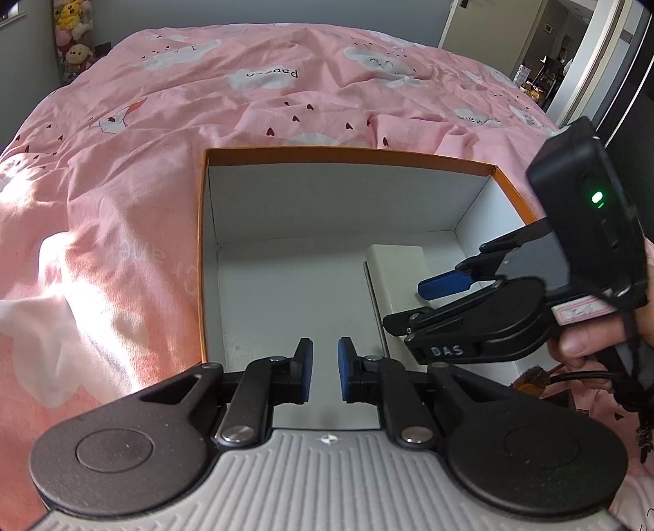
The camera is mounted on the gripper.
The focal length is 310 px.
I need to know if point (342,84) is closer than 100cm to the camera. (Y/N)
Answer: Y
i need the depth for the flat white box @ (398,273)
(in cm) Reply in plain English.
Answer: The estimated depth of the flat white box @ (398,273) from the camera is 28.6cm.
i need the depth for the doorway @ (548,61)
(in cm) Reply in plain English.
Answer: The camera is separated from the doorway @ (548,61) by 275.2cm.
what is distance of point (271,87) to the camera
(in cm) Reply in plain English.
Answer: Looking through the camera, point (271,87) is about 50.9cm away.
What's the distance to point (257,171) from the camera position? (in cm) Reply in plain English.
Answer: From the lens, point (257,171) is about 23.9cm away.
